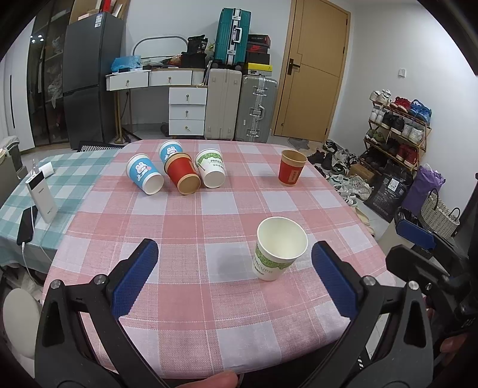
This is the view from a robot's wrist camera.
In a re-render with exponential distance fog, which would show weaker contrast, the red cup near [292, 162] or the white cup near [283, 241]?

the red cup

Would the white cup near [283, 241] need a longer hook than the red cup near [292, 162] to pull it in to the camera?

no

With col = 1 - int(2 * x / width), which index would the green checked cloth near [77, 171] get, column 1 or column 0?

column 1

